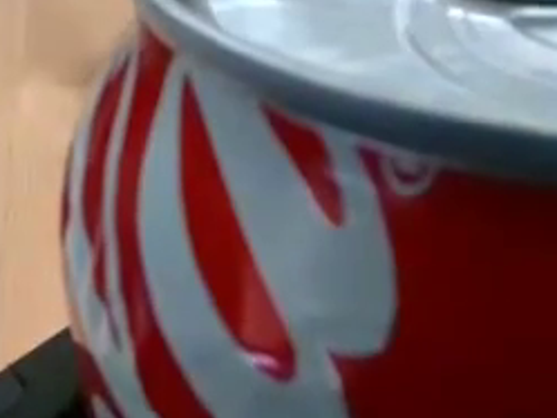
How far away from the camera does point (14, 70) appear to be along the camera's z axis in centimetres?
27.6

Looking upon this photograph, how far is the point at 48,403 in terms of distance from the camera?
0.069 meters

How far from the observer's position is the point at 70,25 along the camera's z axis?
0.961ft

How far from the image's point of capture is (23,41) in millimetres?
289

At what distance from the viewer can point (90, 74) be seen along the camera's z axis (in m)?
0.268

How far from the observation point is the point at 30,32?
29.3cm
